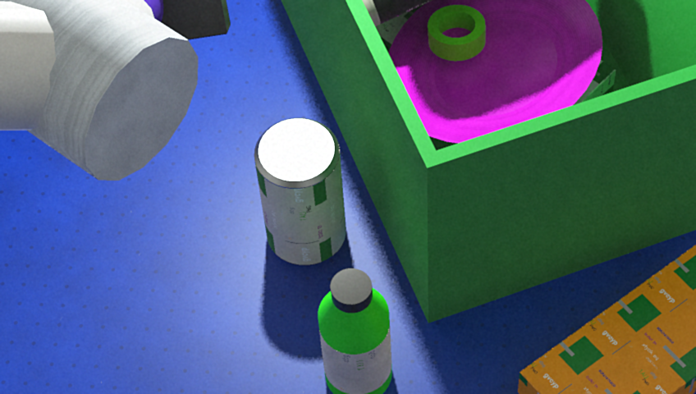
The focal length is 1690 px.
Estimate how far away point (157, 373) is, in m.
1.333
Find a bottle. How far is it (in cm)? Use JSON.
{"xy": [355, 336], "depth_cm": 122.9}
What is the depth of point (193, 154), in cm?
144.8
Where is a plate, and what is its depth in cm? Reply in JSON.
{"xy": [508, 70], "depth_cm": 141.4}
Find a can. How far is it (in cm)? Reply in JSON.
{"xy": [301, 190], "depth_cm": 128.6}
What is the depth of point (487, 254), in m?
1.293
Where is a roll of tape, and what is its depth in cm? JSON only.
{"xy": [456, 20], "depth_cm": 144.4}
